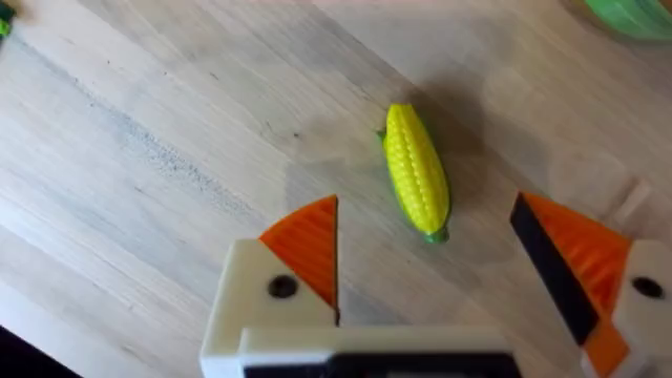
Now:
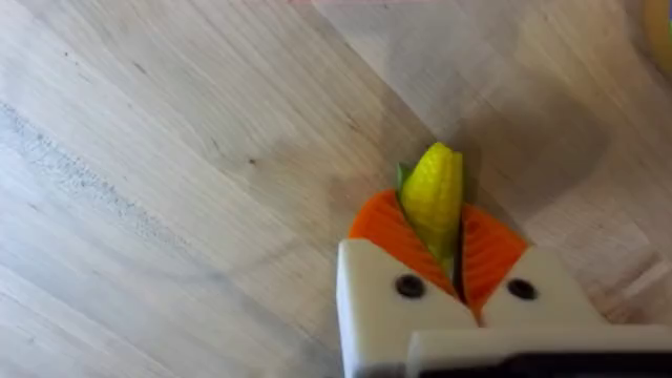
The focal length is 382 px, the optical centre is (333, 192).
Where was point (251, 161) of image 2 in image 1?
[295, 135]
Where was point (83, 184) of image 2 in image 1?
[175, 168]
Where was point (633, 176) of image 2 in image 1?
[595, 111]
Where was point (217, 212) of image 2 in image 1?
[272, 179]
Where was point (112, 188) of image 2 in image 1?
[196, 169]
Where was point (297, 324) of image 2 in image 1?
[341, 273]
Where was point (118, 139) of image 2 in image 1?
[199, 130]
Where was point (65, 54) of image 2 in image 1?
[165, 73]
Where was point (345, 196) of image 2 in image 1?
[368, 155]
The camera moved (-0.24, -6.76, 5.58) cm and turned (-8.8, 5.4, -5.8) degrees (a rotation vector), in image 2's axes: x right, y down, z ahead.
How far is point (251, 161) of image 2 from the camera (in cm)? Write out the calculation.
In image 1: (295, 135)
Lens distortion: small
Corrected for the turn = (295, 135) rotated by (8.8, -5.4, 5.8) degrees = (265, 66)
Parallax in y = 66 - 161 = -95 px
Pixels from centre = 66 - 192 = -126 px
Depth = (focal length × move down - pixels from centre × move ahead) / parallax = (382 × (-6.76) - (-126) × 5.58) / (-95) = (-2582.32 - (-703.08)) / (-95) = -1879.24 / (-95) = 19.8 cm
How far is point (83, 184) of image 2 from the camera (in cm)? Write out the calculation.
In image 1: (175, 168)
Lens distortion: small
Corrected for the turn = (175, 168) rotated by (8.8, -5.4, 5.8) degrees = (133, 86)
Parallax in y = 86 - 184 = -98 px
Pixels from centre = 86 - 192 = -106 px
Depth = (focal length × move down - pixels from centre × move ahead) / parallax = (382 × (-6.76) - (-106) × 5.58) / (-98) = (-2582.32 - (-591.48)) / (-98) = -1990.84 / (-98) = 20.3 cm
